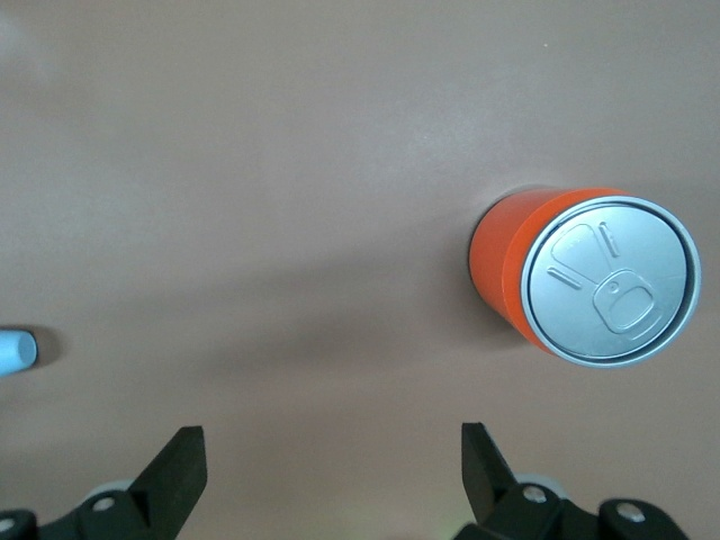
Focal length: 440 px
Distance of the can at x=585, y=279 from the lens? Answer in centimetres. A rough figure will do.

about 41 centimetres

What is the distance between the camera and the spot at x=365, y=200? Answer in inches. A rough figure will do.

about 24 inches

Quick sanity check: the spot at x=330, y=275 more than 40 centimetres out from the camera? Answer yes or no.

yes

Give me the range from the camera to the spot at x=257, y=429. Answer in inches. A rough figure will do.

about 26 inches

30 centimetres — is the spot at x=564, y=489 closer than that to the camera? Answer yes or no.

no

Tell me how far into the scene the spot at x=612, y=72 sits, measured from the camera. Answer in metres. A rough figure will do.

about 0.56 metres

